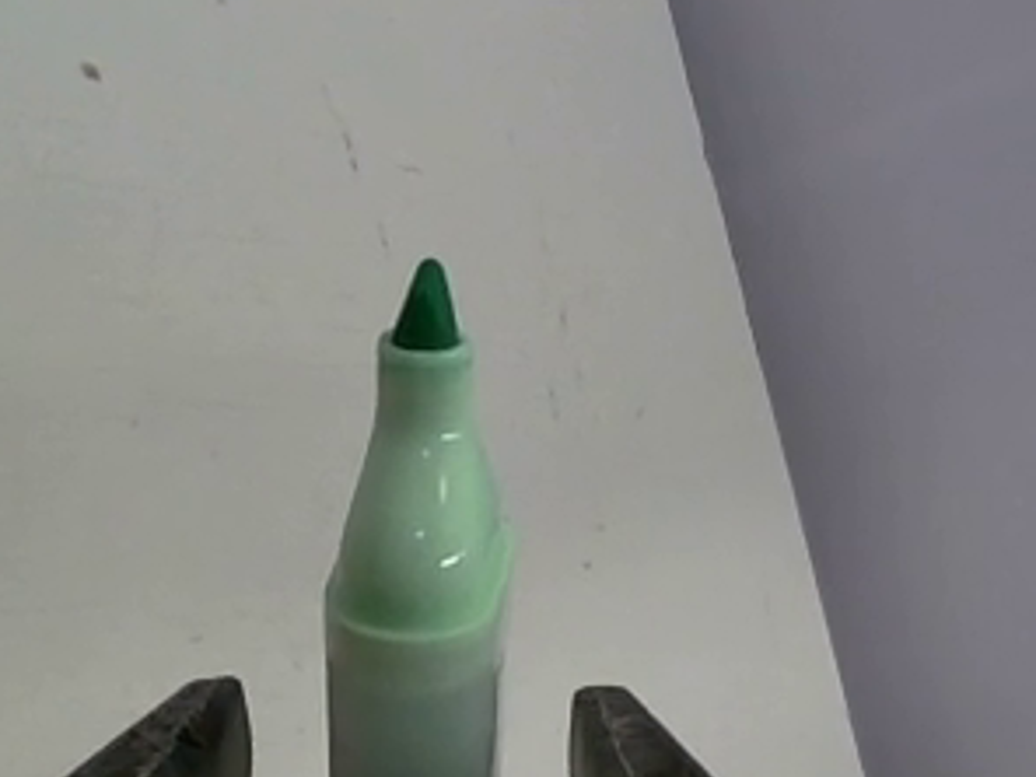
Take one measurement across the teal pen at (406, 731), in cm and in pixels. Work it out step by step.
Real size ≈ 1.5 cm
Opposite edges: (331, 728), (495, 736)
Apparent size = √((495 − 331)² + (736 − 728)²) = 164 px
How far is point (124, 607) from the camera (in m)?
0.40
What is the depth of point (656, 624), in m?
0.59
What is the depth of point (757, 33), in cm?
76.2
